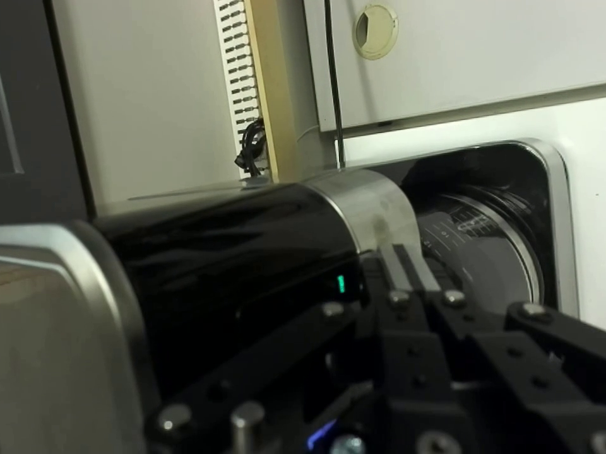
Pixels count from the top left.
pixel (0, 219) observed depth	16.8 inches
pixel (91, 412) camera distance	5.2 inches
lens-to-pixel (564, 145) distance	14.2 inches
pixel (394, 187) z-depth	7.9 inches
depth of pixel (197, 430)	3.3 inches
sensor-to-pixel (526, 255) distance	12.9 inches
